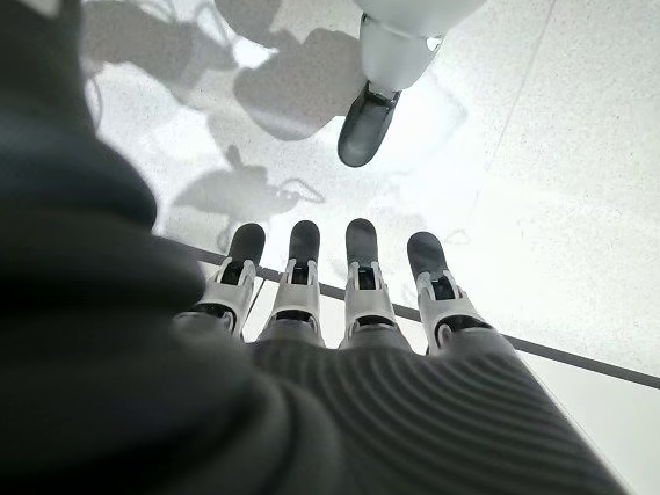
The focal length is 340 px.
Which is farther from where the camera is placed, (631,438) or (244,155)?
(244,155)

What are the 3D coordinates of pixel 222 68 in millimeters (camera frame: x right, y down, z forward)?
(-161, -268, 499)

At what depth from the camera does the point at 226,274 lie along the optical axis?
10.0 centimetres

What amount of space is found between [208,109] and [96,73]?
0.580 ft

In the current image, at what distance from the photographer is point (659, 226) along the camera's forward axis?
58.5 cm

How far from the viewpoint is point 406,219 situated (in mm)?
571

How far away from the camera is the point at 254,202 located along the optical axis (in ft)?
1.82

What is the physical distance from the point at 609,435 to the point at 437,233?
318mm

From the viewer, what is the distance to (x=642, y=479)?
33.8cm

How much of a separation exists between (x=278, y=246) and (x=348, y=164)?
0.579 ft

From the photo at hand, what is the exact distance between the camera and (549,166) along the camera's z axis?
1.820ft

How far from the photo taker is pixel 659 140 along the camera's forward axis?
0.55 meters

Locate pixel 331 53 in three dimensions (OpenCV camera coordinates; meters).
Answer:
(0.001, -0.283, 0.498)

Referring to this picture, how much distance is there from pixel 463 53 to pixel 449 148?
0.13m

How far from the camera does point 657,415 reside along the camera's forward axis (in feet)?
1.53

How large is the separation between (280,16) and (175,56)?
0.17 metres

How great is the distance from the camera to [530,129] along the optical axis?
0.54 metres

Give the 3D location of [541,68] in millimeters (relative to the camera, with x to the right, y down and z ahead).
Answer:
(306, -260, 516)

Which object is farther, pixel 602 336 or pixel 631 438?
pixel 602 336

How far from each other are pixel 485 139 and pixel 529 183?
3.98 inches
